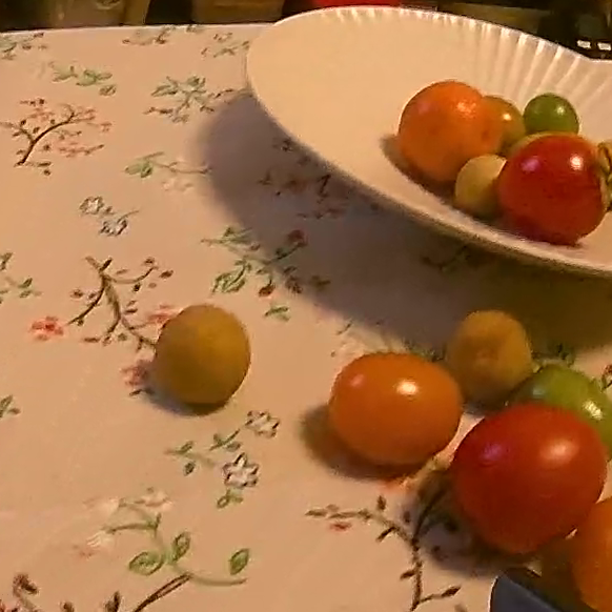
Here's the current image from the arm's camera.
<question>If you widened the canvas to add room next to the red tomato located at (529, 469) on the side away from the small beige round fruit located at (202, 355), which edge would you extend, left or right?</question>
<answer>Right</answer>
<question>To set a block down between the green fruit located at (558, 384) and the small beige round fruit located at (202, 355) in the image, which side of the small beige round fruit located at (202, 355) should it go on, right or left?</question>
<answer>Right</answer>
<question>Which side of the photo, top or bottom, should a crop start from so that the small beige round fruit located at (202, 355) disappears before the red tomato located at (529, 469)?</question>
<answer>Top</answer>
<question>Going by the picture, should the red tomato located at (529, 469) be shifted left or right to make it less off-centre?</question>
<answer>Left</answer>
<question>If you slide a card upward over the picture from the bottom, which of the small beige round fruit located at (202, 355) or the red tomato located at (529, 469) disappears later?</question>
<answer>The small beige round fruit</answer>
